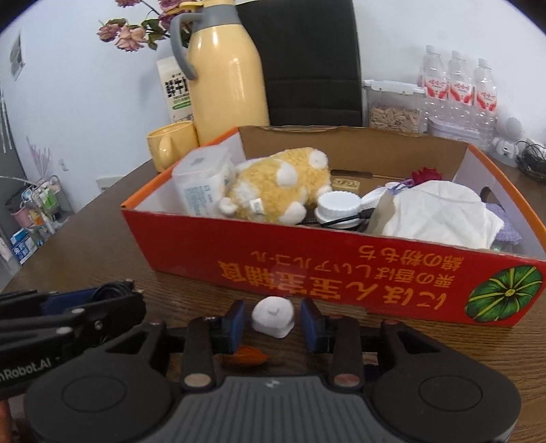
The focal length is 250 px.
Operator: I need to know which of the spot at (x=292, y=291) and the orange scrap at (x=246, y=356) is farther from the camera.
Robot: the spot at (x=292, y=291)
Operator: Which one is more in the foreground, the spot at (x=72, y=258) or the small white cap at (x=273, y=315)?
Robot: the small white cap at (x=273, y=315)
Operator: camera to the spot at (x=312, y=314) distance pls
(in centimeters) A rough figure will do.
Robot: 11 cm
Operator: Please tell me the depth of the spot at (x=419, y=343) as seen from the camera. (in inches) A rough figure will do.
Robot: 3 in
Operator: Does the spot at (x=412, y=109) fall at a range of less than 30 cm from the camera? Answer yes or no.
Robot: no
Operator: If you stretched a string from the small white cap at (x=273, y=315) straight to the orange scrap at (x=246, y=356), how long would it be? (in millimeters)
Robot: 34 mm
